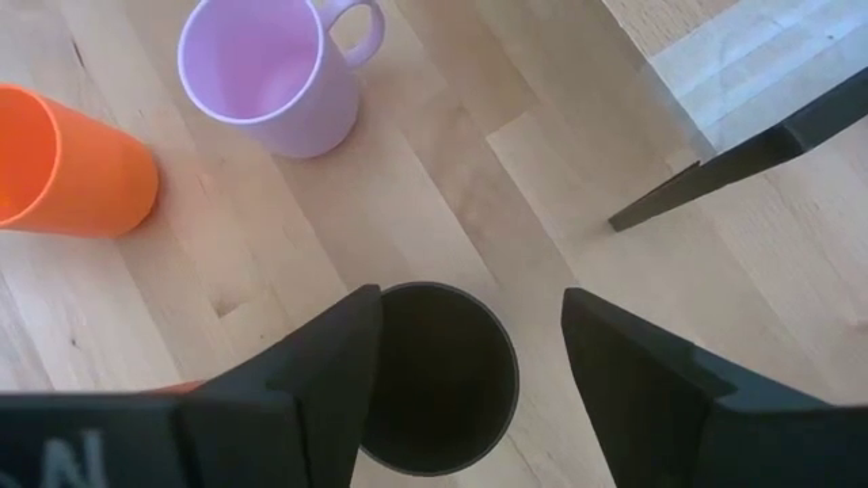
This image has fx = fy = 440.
If a flashlight at the orange handled mug located at 79,178 were aimed straight at the lilac mug located at 263,65, which way across the photo would its beam point, right or left?
A: right
B: left
A

Poking the lilac mug located at 263,65 so it drifts toward the orange handled mug located at 79,178: right or left side, as the camera sees it?
A: right
B: left
A

